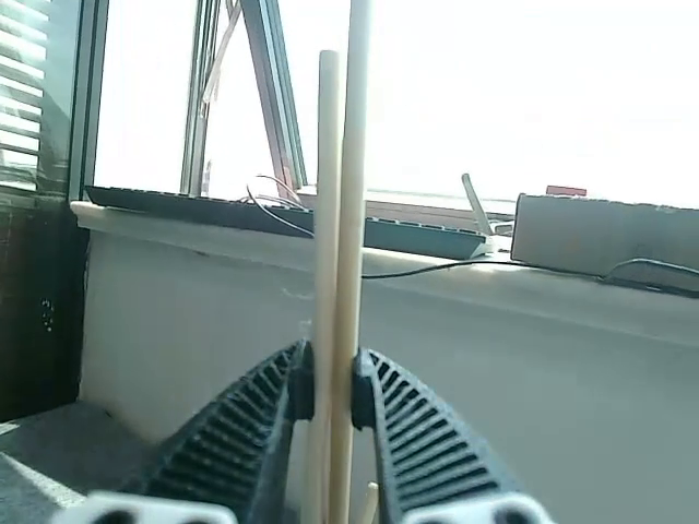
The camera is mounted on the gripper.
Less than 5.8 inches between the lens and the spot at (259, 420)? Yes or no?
yes
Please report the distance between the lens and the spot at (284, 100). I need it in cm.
89.5
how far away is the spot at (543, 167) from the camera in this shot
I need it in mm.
722
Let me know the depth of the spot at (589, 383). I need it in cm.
36.7
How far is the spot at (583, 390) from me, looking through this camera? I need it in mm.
369
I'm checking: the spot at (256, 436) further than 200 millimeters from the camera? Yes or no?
no
